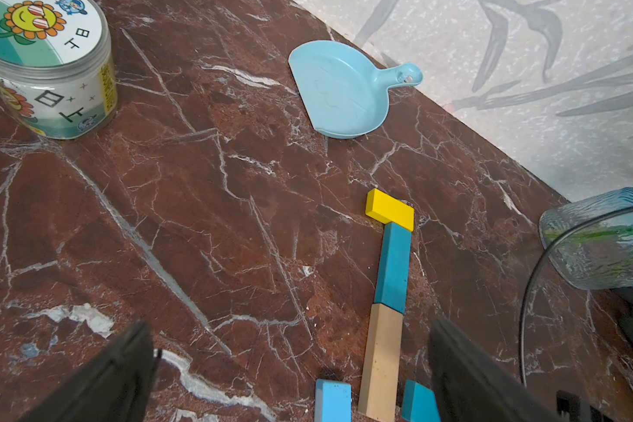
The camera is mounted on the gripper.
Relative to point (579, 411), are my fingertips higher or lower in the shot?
higher
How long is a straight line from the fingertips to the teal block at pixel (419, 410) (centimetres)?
26 cm
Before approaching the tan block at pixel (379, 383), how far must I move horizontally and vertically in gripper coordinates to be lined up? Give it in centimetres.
8 cm to the right; 20 cm down
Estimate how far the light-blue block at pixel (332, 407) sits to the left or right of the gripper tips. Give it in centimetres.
4 cm to the right
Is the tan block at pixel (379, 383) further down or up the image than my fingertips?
down
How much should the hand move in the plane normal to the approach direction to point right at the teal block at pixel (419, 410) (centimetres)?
12 cm to the right; 22 cm down
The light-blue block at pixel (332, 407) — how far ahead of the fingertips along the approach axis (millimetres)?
72 mm
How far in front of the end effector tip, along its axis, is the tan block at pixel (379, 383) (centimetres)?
9 cm
